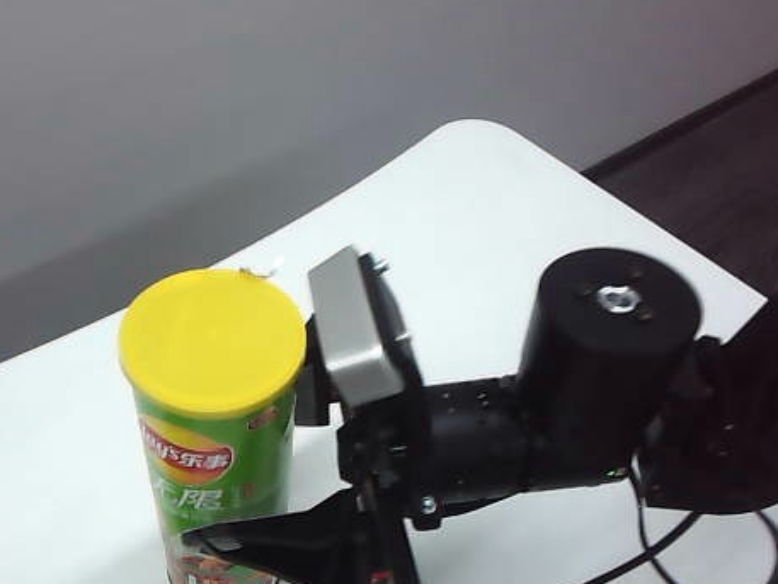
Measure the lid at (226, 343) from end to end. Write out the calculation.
Real size: about 7.0 cm
Endpoints: (120, 343), (303, 343)
Apparent size = 303 - 120 = 183 px
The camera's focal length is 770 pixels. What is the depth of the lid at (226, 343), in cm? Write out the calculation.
Depth = focal length * real size / apparent size = 770 * 7.0 / 183 = 29.5 cm
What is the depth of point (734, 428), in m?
0.295
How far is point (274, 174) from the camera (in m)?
1.085
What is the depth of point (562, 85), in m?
1.404
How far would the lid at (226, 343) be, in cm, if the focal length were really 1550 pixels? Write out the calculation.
Depth = focal length * real size / apparent size = 1550 * 7.0 / 183 = 59.3 cm
